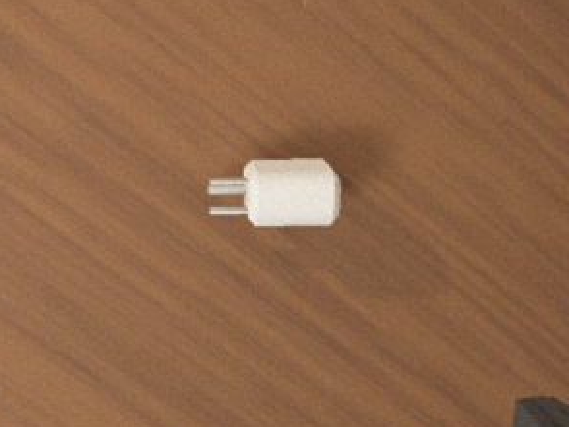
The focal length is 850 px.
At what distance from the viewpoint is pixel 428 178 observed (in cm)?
39.0

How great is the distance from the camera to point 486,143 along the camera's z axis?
39.0 centimetres

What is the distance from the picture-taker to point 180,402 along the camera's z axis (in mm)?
403

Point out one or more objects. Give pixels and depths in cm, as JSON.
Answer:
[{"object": "charger", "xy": [283, 194], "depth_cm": 34.4}]

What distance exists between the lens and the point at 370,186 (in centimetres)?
38.8
